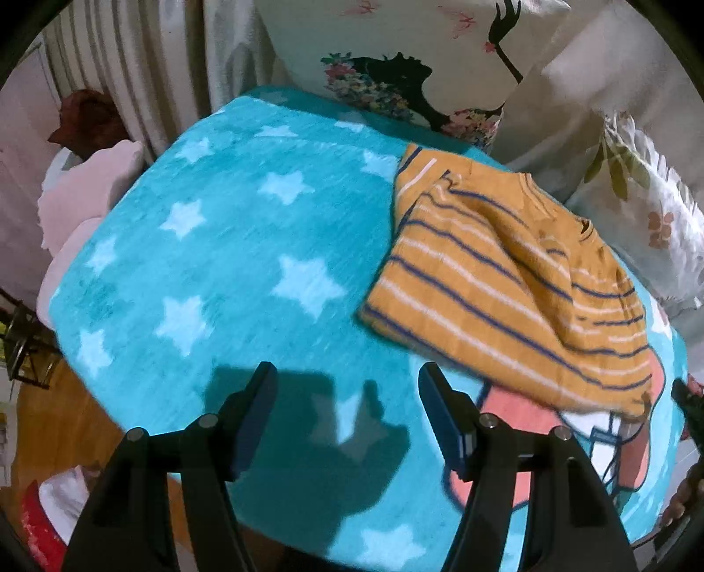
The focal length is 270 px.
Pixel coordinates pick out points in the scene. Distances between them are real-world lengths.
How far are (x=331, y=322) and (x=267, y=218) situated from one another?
11.6cm

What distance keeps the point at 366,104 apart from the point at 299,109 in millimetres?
96

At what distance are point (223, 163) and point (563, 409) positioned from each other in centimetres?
44.6

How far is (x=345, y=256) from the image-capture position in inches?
9.05

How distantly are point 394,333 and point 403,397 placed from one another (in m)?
0.05

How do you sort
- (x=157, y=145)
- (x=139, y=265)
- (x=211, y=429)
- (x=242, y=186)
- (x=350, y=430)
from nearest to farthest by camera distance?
(x=211, y=429)
(x=350, y=430)
(x=139, y=265)
(x=242, y=186)
(x=157, y=145)

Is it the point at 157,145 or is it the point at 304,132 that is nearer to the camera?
the point at 304,132

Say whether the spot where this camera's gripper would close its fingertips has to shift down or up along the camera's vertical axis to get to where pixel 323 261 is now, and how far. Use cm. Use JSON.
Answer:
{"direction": "up", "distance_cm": 6.2}

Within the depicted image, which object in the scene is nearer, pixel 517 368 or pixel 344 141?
pixel 517 368

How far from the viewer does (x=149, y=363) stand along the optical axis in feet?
0.57

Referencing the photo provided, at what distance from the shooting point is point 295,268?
0.22 meters

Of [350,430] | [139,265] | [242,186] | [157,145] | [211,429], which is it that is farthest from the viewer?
[157,145]

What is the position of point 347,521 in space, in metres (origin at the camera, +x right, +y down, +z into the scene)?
(-0.001, 0.163, 0.144)

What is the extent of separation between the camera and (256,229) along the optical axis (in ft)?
0.76

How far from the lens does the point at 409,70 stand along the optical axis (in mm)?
221

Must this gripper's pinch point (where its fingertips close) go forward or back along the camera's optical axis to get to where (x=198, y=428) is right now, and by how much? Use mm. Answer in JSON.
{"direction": "back", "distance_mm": 65}

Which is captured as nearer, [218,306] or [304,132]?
[218,306]

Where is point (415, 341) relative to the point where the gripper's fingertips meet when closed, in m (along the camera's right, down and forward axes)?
(0.047, -0.002, 0.054)

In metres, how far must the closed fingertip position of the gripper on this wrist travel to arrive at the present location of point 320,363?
0.07

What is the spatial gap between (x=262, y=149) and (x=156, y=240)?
157 mm

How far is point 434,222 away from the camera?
0.683 feet

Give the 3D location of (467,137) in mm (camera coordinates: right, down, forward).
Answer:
(169, -223, 312)

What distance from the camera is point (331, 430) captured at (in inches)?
6.83

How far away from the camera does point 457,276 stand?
0.19 meters

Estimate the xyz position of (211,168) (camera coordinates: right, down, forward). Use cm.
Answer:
(-15.7, -14.5, 25.8)

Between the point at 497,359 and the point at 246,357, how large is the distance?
0.19 metres

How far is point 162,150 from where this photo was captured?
0.59m
